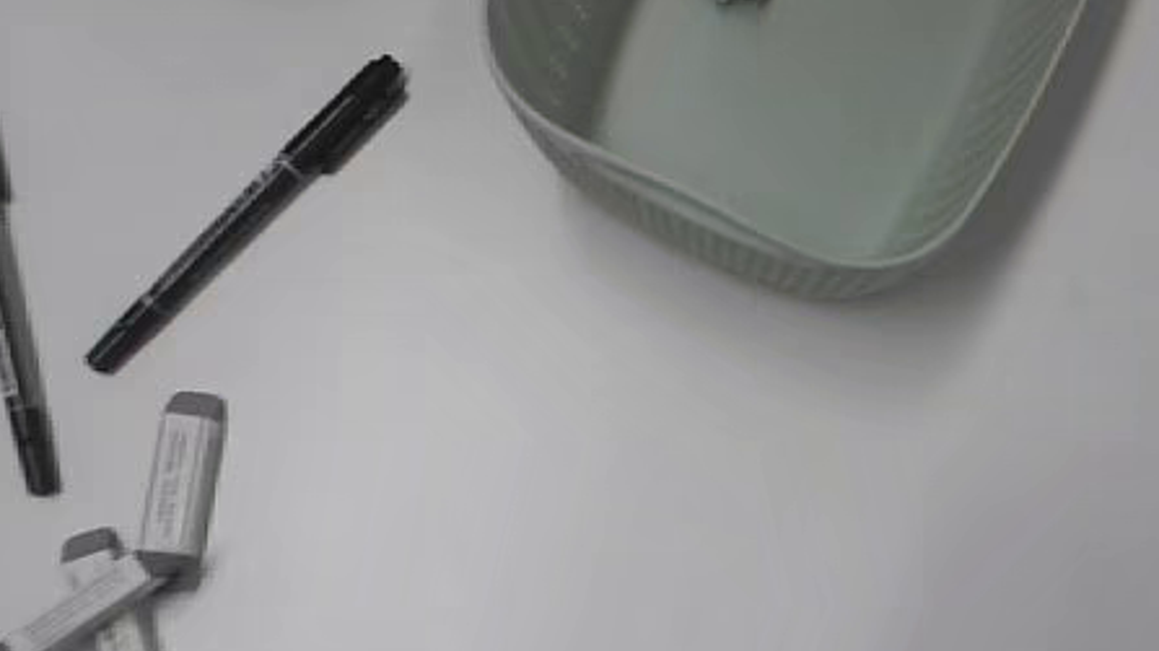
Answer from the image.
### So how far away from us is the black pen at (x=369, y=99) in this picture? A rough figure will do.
Approximately 16 inches.

